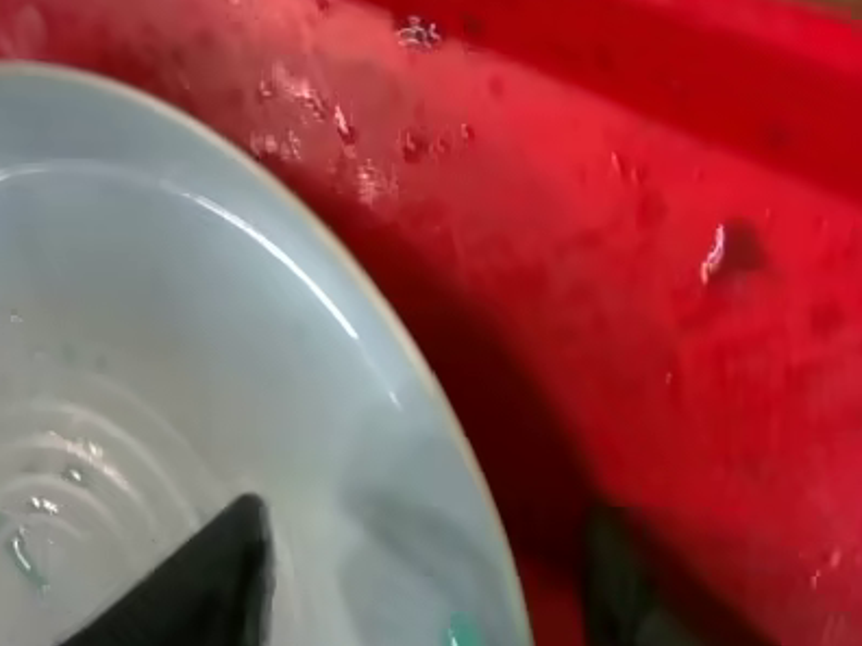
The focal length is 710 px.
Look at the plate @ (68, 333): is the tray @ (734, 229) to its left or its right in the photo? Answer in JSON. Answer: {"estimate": "right"}
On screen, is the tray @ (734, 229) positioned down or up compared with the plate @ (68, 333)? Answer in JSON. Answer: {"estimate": "up"}
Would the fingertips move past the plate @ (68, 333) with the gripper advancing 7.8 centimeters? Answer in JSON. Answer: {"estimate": true}
